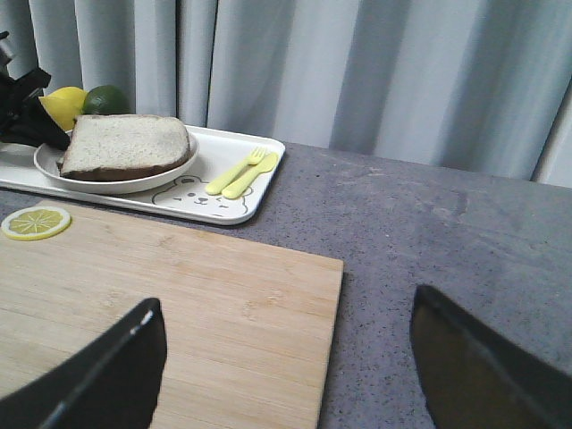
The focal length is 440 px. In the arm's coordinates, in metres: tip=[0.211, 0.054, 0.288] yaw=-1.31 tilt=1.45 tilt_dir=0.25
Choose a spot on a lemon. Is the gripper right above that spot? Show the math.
Lemon: at (38, 222)
Going straight down, the gripper lands: below the picture
Offset right in the picture: about -0.230 m
Offset up in the picture: about 0.280 m
Picture right, in the arm's axes = (cos(yaw), sin(yaw)) = (cos(-1.31), sin(-1.31)) = (0.258, -0.966)
Picture up, in the arm's axes = (-sin(yaw), cos(yaw)) = (0.966, 0.258)
Move = offset right * picture right + offset up * picture up = -0.230 * (0.258, -0.966) + 0.280 * (0.966, 0.258) = (0.211, 0.294) m
Goal = tip + move = (0.211, 0.054) + (0.211, 0.294) = (0.422, 0.348) m
Length of the move = sqrt(0.211^2 + 0.294^2) = 0.362 m
Lined up (within 0.02 m)? 0.362 >= 0.02, so no
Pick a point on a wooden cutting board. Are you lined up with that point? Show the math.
Wooden cutting board: at (248, 307)
Going straight down, the gripper lands: below the picture
Offset right in the picture: about -0.022 m
Offset up in the picture: about 0.189 m
Picture right, in the arm's axes = (cos(yaw), sin(yaw)) = (cos(-1.31), sin(-1.31)) = (0.258, -0.966)
Picture up, in the arm's axes = (-sin(yaw), cos(yaw)) = (0.966, 0.258)
Move = offset right * picture right + offset up * picture up = -0.022 * (0.258, -0.966) + 0.189 * (0.966, 0.258) = (0.177, 0.070) m
Goal = tip + move = (0.211, 0.054) + (0.177, 0.070) = (0.388, 0.124) m
Length of the move = sqrt(0.177^2 + 0.070^2) = 0.190 m
Lined up (within 0.02 m)? 0.190 >= 0.02, so no
